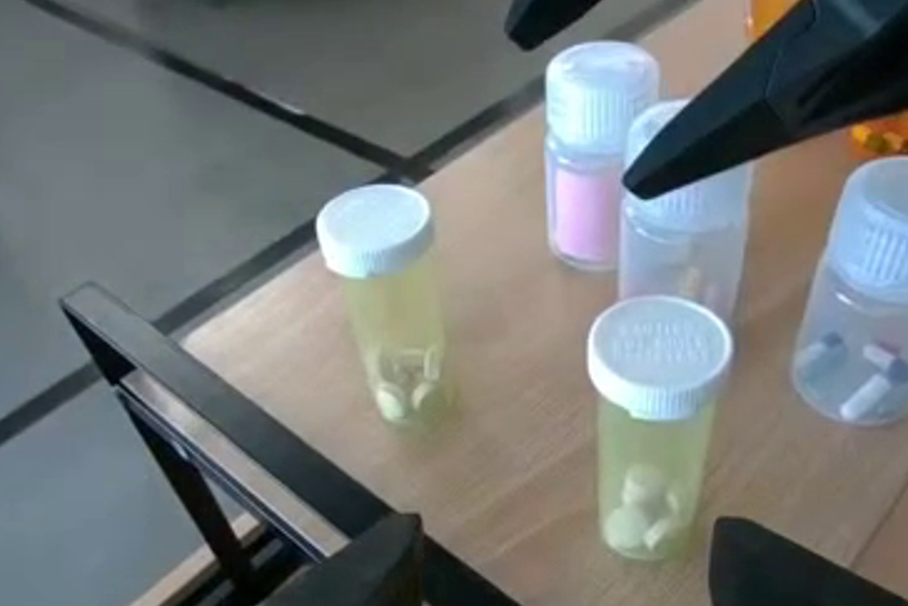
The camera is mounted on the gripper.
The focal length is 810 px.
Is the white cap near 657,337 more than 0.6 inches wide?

Yes

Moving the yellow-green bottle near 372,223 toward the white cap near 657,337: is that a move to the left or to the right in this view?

Right

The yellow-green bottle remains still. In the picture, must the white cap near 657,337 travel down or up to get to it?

Up

